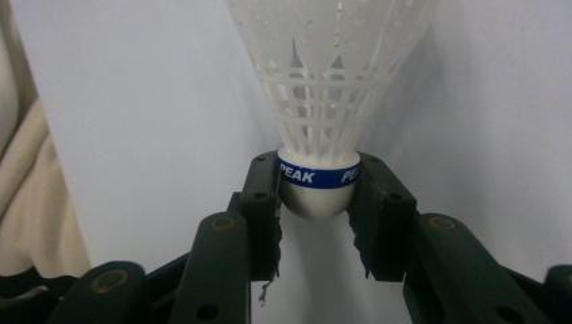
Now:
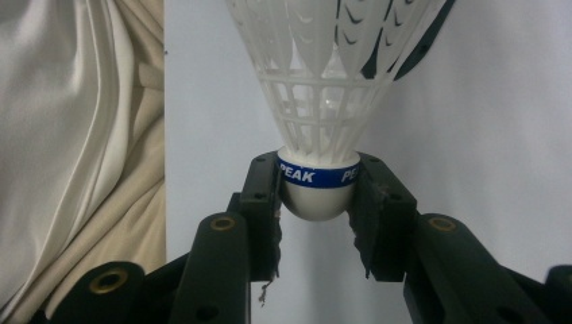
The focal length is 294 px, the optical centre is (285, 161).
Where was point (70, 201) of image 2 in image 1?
out of view
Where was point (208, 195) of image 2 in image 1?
[97, 86]
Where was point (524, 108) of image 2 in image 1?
out of view
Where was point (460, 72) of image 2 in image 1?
out of view
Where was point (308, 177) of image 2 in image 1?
moved
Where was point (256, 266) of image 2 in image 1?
on the gripper
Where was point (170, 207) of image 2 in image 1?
[52, 113]
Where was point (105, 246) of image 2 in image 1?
[30, 187]
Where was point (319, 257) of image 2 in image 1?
[262, 142]
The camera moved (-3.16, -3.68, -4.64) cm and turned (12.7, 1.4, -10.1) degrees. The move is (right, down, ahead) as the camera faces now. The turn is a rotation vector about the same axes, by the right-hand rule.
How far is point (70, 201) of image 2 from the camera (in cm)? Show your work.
Same point in image 1: out of view, so can't triangulate
Depth ≈ 20.2 cm
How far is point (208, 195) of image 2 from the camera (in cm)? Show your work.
Same point in image 1: (97, 86)
Lens distortion: small
Corrected for the turn = (97, 86) rotated by (-12.7, -1.4, 10.1) degrees = (105, 121)
Parallax in x = 105 - 208 = -103 px
Pixels from centre = 105 - 285 = -180 px
Depth = (focal length × move right - pixels from centre × move ahead) / parallax = (294 × (-3.16) - (-180) × (-4.64)) / (-103) = (-929.04 - 835.2) / (-103) = -1764.24 / (-103) = 17.1 cm
